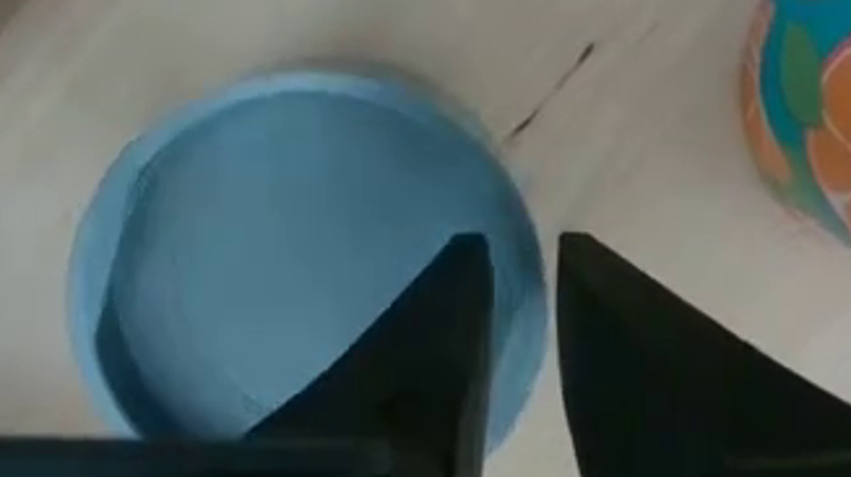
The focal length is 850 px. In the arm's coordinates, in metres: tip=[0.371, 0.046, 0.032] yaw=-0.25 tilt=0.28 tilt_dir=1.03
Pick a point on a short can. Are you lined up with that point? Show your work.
Short can: pixel (295, 254)
Going straight down, the gripper lands at: (499, 237)
Error right in the picture: about -0.031 m
Error up in the picture: about -0.003 m
Picture right, in the arm's axes = (cos(yaw), sin(yaw)) = (cos(-0.25), sin(-0.25)) = (0.969, -0.247)
Picture up, in the arm's axes = (-sin(yaw), cos(yaw)) = (0.247, 0.969)
Move = error right * picture right + error up * picture up = -0.031 * (0.969, -0.247) + (-0.003) * (0.247, 0.969) = (-0.031, 0.005) m
Target = tip + move = (0.371, 0.046) + (-0.031, 0.005) = (0.340, 0.051) m
Length of the move = sqrt((-0.031)^2 + 0.005^2) = 0.031 m
Lined up (within 0.02 m)? 0.031 >= 0.02, so no
